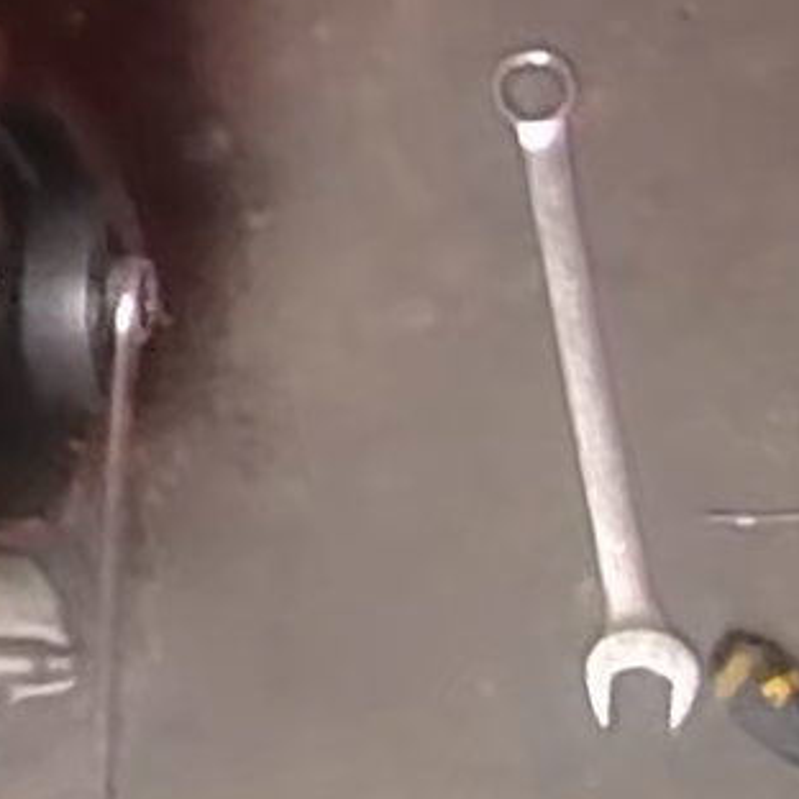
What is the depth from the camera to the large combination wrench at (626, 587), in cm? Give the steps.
Opposite edges: (561, 57), (669, 727)
True size across the view ≈ 28.7 cm
Size in pixels = √((669 − 561)² + (727 − 57)²) = 679 px
Focal length ≈ 1980 px
Depth = focal length × true size / size in pixels = 1980 × 28.7 / 679 = 83.7 cm
